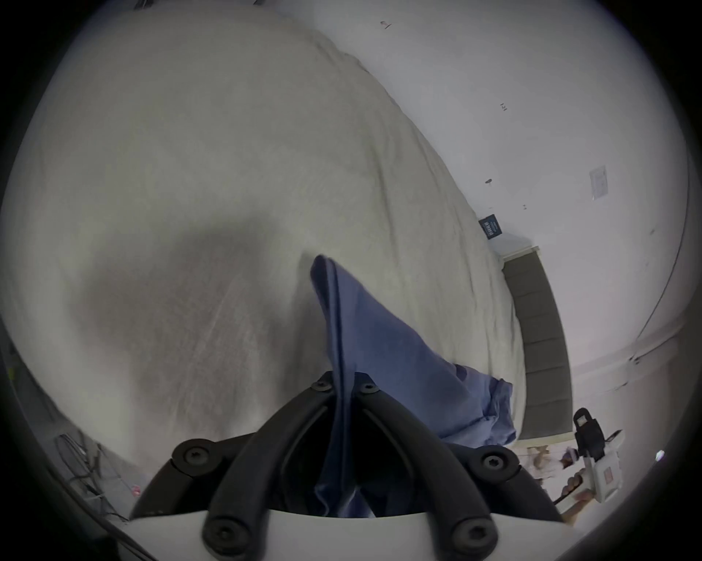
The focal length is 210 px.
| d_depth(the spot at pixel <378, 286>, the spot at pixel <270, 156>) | 2.0 in |
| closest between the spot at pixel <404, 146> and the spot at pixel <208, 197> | the spot at pixel <208, 197> |
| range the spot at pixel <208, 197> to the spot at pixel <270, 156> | 2.7 in |
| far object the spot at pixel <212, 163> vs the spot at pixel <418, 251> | the spot at pixel <418, 251> |
